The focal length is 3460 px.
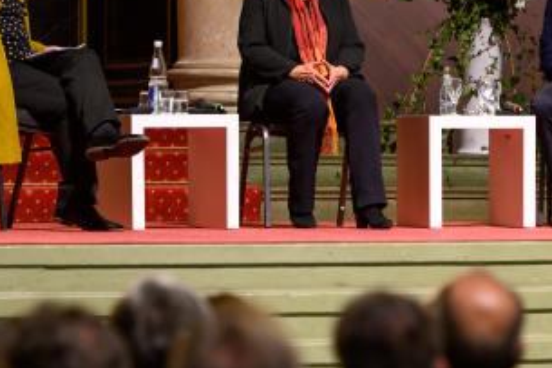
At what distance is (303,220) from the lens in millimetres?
13037

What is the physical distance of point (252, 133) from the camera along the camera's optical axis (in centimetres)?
1364

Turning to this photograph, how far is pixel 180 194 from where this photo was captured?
15.5 metres

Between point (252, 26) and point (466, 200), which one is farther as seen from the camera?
point (466, 200)

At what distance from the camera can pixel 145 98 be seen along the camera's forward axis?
1347cm

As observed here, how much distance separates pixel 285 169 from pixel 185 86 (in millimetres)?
944

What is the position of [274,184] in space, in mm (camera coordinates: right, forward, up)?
(-8, 16307, 0)

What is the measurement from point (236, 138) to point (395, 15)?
8582mm

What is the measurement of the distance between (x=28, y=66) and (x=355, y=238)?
187cm

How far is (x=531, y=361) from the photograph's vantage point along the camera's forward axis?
34.6 feet

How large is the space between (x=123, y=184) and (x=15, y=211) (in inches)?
49.5

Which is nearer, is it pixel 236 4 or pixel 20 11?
pixel 20 11

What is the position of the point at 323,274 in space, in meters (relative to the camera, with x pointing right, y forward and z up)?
(0.15, 11.08, -0.29)

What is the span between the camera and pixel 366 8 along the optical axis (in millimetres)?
21625

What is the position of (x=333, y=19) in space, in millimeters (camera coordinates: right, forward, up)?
(229, 13687, 653)

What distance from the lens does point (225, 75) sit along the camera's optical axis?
1710 centimetres

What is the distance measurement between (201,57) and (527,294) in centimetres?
637

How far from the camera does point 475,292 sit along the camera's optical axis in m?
5.75

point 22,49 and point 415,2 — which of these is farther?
point 415,2

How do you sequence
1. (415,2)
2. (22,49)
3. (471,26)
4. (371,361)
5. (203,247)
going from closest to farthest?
1. (371,361)
2. (203,247)
3. (22,49)
4. (471,26)
5. (415,2)

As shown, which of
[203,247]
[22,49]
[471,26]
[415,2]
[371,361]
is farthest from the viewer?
[415,2]

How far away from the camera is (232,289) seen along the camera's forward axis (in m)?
10.9

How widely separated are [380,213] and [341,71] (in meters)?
0.59
